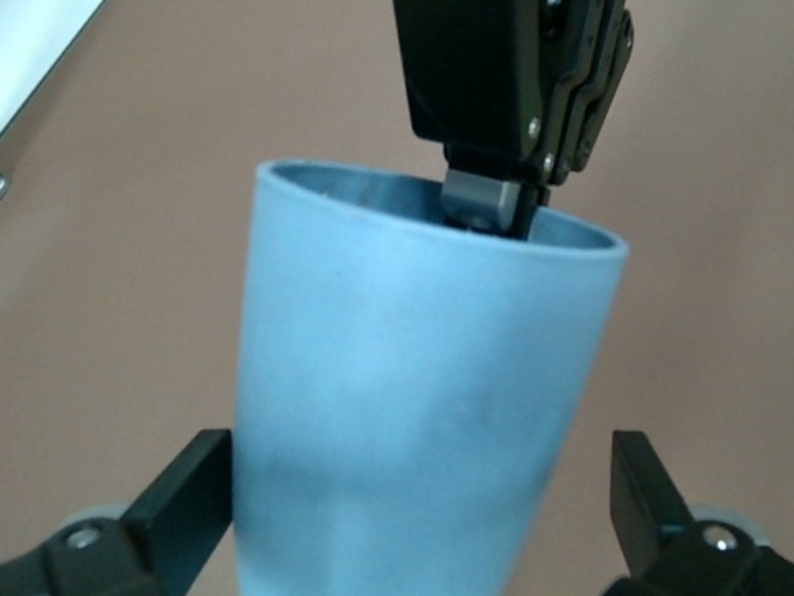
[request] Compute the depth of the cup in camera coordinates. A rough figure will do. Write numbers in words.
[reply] Twelve centimetres
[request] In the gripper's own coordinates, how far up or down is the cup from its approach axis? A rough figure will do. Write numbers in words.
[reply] Up: four centimetres
